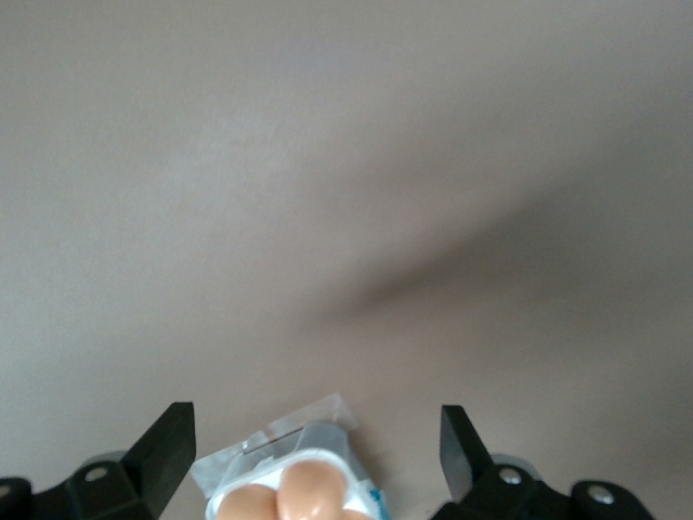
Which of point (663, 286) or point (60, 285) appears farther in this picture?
point (60, 285)

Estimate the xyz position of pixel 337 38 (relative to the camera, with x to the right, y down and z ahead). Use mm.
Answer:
(-7, -122, 227)

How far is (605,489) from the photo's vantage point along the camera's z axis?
0.096m

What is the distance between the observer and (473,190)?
243mm

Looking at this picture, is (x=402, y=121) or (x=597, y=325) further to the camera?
(x=597, y=325)

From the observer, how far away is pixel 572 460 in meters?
0.284

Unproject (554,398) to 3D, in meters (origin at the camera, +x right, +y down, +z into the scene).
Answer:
(0.135, 0.090, 0.273)

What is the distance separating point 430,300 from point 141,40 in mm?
226

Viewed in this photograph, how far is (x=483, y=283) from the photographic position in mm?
257

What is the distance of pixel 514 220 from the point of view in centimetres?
24.6

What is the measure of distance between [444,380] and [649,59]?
0.216 m

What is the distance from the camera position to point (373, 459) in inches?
11.53

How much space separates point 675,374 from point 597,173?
141 mm

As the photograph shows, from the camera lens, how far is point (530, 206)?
24.3 centimetres

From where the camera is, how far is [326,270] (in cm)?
26.0

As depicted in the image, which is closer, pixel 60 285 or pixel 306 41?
pixel 306 41

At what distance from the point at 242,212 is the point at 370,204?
7.8 centimetres

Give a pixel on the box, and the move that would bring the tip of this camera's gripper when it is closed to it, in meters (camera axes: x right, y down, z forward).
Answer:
(287, 477), offset (-0.027, 0.072, 0.091)
